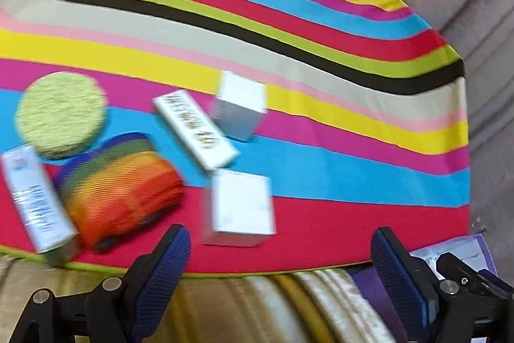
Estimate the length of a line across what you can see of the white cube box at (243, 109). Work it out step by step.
Real size ≈ 4.2 cm
Edges: (215, 99), (262, 116)
Apparent size = √((262 − 215)² + (116 − 99)²) = 50 px
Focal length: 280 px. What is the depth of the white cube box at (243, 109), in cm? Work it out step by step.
Distance = focal length × real size ÷ apparent size = 280 × 4.2 ÷ 50 = 23.5 cm
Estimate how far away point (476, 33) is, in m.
0.54
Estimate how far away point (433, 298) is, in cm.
6.3
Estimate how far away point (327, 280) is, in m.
0.21
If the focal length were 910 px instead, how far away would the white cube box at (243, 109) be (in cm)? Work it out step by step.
Distance = focal length × real size ÷ apparent size = 910 × 4.2 ÷ 50 = 76.4 cm
